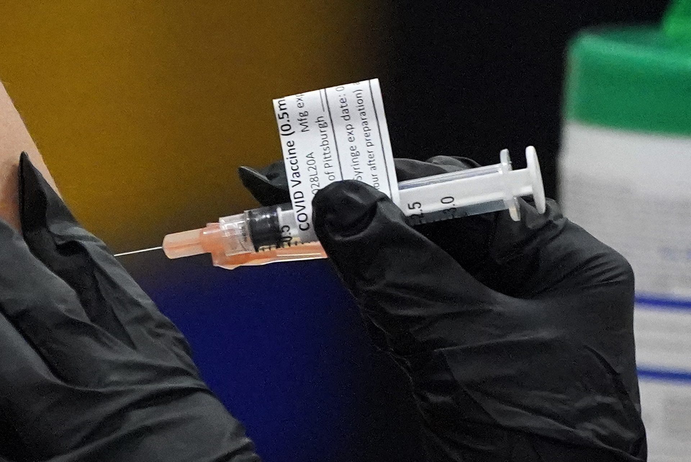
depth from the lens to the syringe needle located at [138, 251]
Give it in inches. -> Around 11.6in.
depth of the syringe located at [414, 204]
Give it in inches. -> Around 8.4in.
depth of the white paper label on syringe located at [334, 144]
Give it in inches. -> Around 8.3in.
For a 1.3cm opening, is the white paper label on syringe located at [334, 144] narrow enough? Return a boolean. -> false
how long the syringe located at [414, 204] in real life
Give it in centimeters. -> About 8.7cm.
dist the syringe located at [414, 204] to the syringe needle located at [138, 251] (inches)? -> About 4.5in apart.
